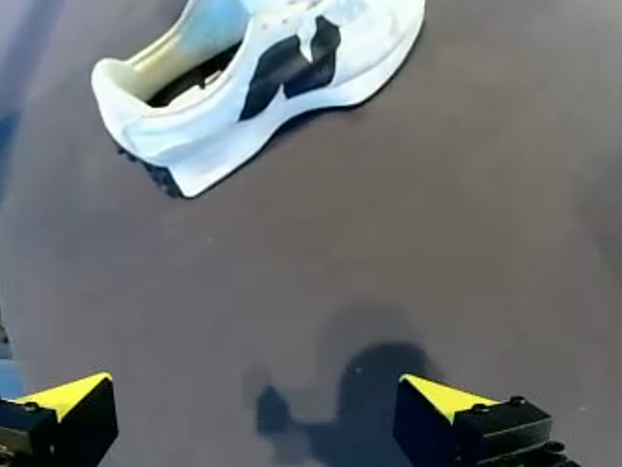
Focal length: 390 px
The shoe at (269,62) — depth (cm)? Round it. Its depth is about 24 centimeters.
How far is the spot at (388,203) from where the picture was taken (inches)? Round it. I'd estimate 11 inches.
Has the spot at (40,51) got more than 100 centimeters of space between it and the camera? no
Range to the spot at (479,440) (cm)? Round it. It's roughly 7 centimeters from the lens.
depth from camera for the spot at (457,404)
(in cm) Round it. The spot at (457,404) sits about 10 centimeters away.
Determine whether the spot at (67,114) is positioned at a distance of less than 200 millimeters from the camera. no
